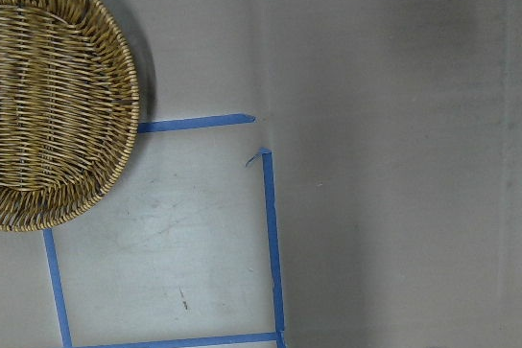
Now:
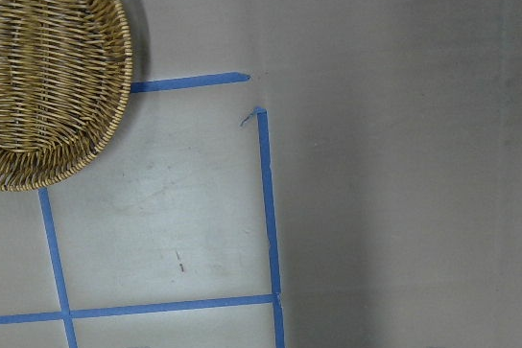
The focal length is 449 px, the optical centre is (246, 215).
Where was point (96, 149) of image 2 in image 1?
[102, 190]
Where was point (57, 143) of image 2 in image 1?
[62, 182]
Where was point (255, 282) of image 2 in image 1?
[259, 320]
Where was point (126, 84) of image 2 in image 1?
[132, 128]
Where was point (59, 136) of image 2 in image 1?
[64, 175]
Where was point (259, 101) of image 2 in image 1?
[264, 142]
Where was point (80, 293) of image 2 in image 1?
[82, 330]
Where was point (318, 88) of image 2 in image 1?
[322, 130]
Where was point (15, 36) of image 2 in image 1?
[22, 77]
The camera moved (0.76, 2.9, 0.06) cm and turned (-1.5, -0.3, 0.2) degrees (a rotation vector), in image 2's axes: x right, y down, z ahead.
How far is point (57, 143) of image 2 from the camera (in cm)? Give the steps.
Same point in image 1: (62, 182)
Lens distortion: small
With the camera's turn undone = (62, 182) rotated by (1.5, 0.3, -0.2) degrees = (64, 171)
Disparity in y = 171 - 143 = 28 px
Pixels from centre = 171 - 215 = -44 px
Depth = (focal length * move down - pixels from centre * move ahead) / disparity = (449 * 2.9 - (-44) * 0.06) / 28 = (1302.1 - (-2.64)) / 28 = 1304.74 / 28 = 46.6 cm
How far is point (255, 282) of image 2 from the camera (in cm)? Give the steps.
Same point in image 1: (259, 320)
Lens distortion: small
With the camera's turn undone = (259, 320) rotated by (1.5, 0.3, -0.2) degrees = (262, 308)
Disparity in y = 308 - 282 = 26 px
Pixels from centre = 308 - 215 = 93 px
Depth = (focal length * move down - pixels from centre * move ahead) / disparity = (449 * 2.9 - 93 * 0.06) / 26 = (1302.1 - 5.58) / 26 = 1296.52 / 26 = 49.9 cm
